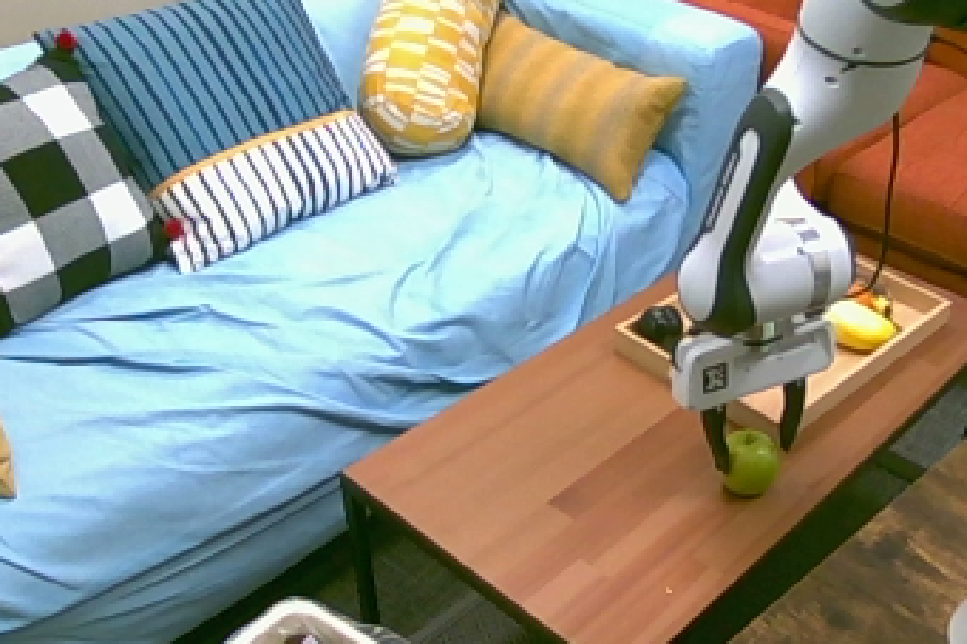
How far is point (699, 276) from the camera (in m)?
1.072
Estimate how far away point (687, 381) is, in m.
1.215
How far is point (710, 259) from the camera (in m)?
1.059
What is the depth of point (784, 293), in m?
1.075
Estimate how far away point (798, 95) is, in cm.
95.5
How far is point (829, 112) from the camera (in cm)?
94.7
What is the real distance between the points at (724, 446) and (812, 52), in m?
0.494
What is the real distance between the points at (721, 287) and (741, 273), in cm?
2.3
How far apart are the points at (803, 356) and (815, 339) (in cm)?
2.3
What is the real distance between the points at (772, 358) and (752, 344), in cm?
4.2
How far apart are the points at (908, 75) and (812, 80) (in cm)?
7.9
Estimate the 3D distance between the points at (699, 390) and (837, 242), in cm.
22.9
